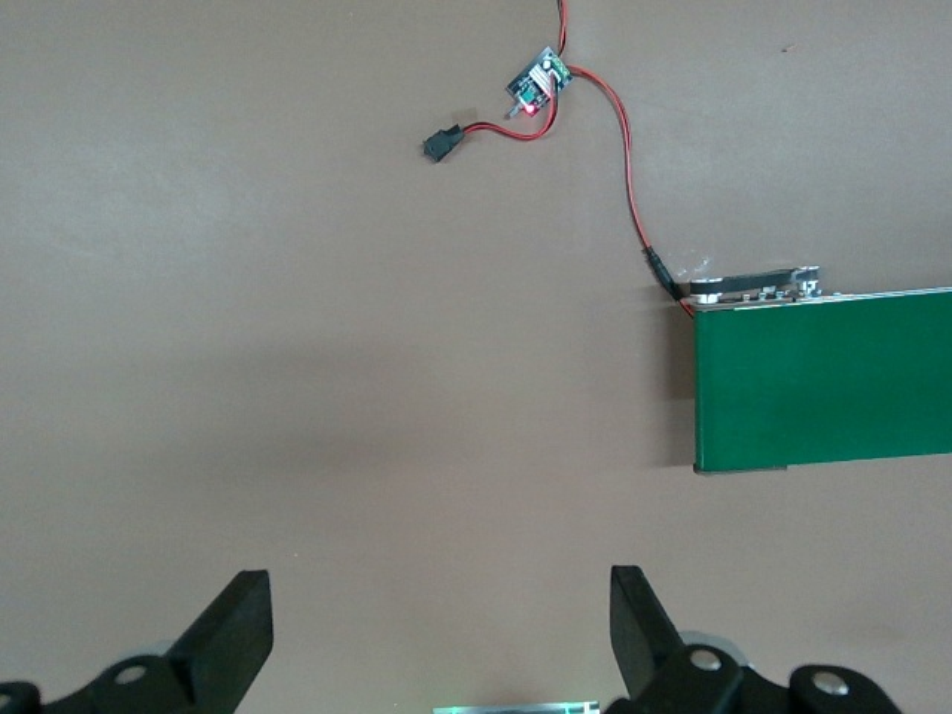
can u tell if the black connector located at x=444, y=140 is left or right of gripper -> left
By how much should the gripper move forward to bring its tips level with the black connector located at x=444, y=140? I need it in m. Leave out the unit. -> 0.383
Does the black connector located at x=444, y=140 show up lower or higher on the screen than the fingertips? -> higher
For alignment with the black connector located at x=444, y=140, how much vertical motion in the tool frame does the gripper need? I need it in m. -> 0.233 up
